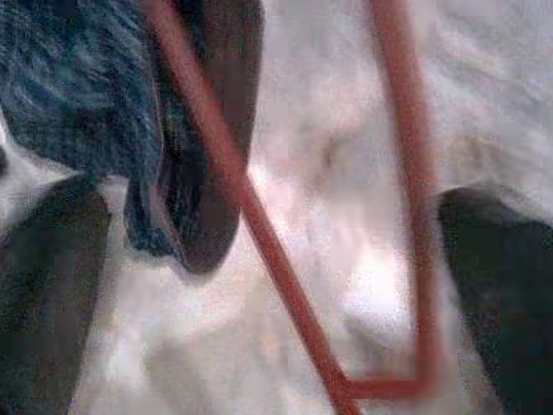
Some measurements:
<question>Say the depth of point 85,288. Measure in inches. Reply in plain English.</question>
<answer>The z-distance from the camera to point 85,288 is 3.5in.</answer>
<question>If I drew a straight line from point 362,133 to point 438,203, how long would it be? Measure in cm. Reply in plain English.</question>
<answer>Between point 362,133 and point 438,203, the distance is 89.9cm.</answer>
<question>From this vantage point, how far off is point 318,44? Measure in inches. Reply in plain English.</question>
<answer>Point 318,44 lies at roughly 40.2in from the camera.</answer>
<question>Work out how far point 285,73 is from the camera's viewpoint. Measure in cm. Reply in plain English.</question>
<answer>In this image, the depth of point 285,73 is roughly 97.8cm.</answer>
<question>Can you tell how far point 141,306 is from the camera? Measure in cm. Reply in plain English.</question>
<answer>From the viewpoint of this photo, point 141,306 is 76.5cm away.</answer>
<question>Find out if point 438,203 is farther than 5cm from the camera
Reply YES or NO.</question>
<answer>YES</answer>
